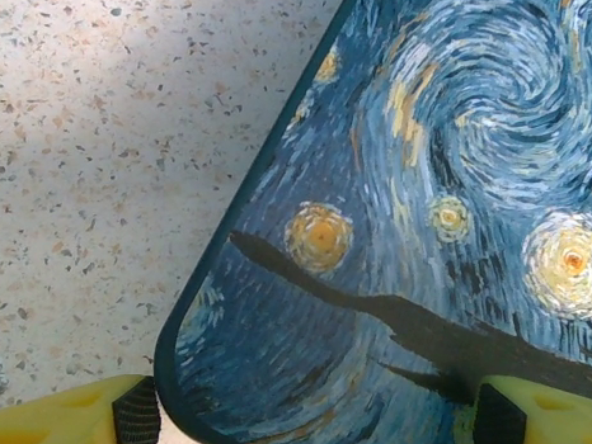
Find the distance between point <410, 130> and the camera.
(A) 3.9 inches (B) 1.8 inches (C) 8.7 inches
(A) 3.9 inches
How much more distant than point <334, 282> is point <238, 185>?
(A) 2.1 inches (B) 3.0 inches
(B) 3.0 inches
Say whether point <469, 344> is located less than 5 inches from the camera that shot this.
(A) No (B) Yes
(B) Yes
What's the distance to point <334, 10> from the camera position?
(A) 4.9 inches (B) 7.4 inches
(B) 7.4 inches
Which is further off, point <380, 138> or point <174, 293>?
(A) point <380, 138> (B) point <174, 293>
(B) point <174, 293>
